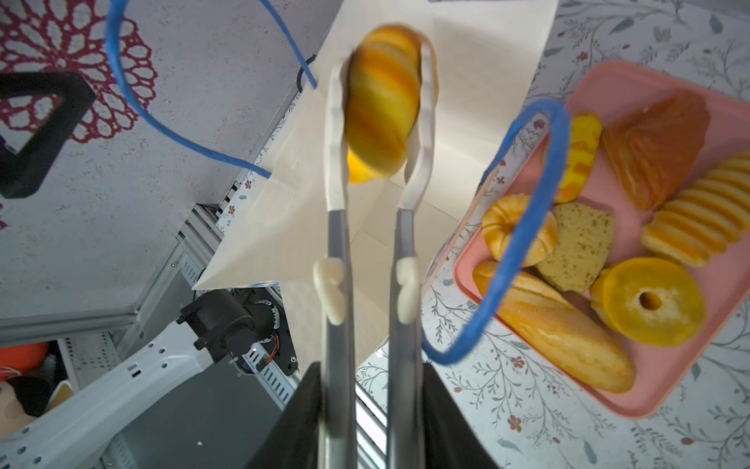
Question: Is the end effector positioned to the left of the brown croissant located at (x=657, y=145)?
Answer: yes

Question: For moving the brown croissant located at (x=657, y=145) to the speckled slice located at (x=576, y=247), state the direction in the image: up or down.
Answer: down

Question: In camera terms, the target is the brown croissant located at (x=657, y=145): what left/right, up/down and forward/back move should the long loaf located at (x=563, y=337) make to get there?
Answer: right: 11.7 cm / up: 21.2 cm / forward: 0.6 cm

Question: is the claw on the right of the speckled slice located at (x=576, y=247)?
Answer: no

